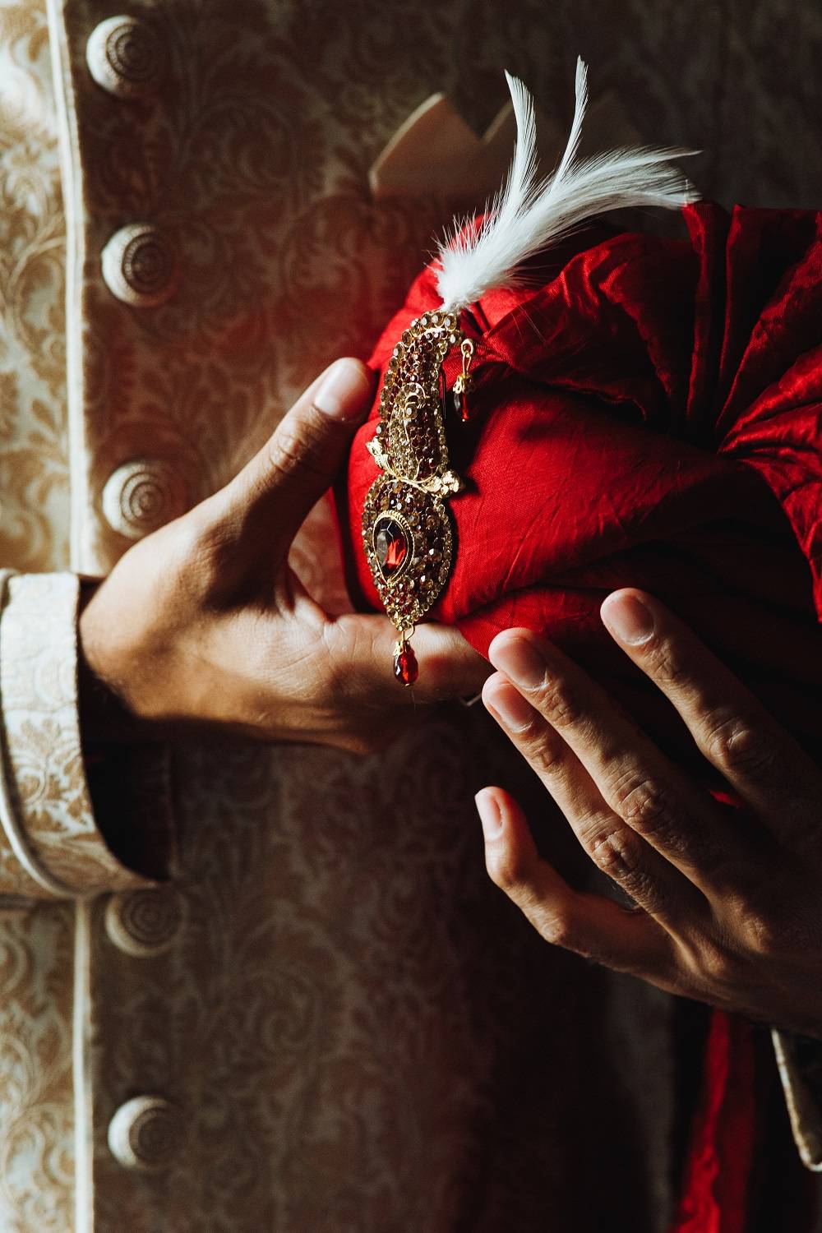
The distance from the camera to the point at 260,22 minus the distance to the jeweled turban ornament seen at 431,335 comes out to 11.7 cm.
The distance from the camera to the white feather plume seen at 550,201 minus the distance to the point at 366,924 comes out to -19.1 cm.
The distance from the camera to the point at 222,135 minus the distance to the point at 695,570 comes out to 15.4 cm.
